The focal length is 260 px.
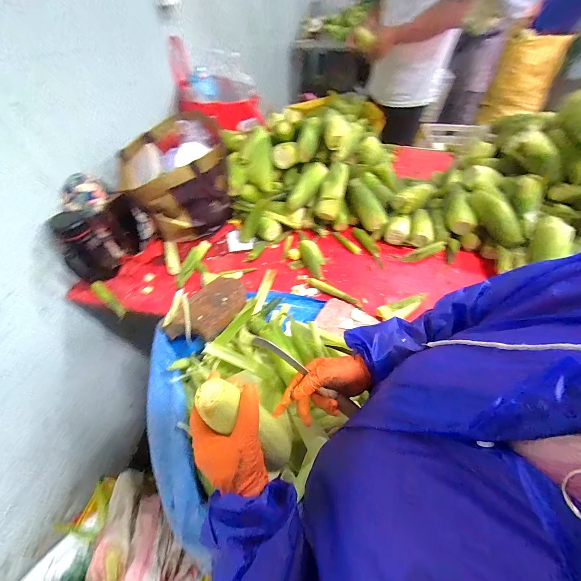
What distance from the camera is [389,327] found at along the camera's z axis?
1.403 ft

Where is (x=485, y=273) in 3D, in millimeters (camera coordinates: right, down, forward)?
(572, -49, 767)

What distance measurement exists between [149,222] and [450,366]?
824 millimetres

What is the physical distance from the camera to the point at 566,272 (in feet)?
0.74

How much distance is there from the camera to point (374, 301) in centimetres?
71.8

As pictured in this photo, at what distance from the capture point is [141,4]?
0.82 m

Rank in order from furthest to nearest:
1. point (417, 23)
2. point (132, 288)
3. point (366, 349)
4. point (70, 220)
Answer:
point (417, 23)
point (132, 288)
point (70, 220)
point (366, 349)

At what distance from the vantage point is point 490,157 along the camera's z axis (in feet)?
2.81

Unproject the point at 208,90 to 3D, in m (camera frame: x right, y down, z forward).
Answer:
(-0.316, -0.773, 1.011)

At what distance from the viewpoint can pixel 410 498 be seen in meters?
0.19

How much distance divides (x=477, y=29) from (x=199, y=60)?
1.52 metres

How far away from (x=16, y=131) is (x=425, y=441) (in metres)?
0.92

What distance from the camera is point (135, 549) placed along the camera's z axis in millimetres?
627

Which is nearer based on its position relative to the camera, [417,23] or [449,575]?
[449,575]

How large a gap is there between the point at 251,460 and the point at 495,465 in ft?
0.74

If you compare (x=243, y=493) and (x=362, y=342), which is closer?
(x=243, y=493)

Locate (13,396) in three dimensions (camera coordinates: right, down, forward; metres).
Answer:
(-0.715, 0.274, 0.675)

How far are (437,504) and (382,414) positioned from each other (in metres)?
0.08

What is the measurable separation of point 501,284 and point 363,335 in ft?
0.64

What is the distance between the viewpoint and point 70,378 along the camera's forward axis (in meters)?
0.79

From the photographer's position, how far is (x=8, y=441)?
0.68 metres

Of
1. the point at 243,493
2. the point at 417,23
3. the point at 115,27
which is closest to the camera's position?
the point at 243,493
